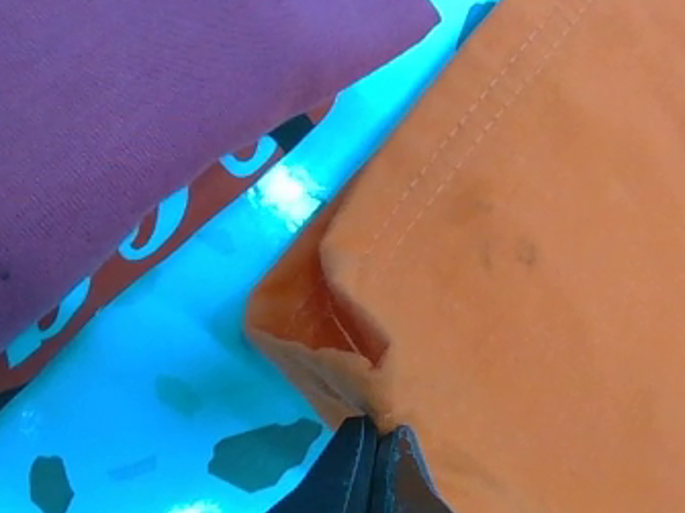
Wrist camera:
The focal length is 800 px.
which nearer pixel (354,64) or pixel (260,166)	Pixel (354,64).
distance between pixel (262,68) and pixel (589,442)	14.0 cm.
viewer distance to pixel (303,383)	17.8 cm.
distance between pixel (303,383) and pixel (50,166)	8.3 cm.
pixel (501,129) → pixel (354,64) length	6.8 cm.
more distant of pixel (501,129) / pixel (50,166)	Pixel (501,129).
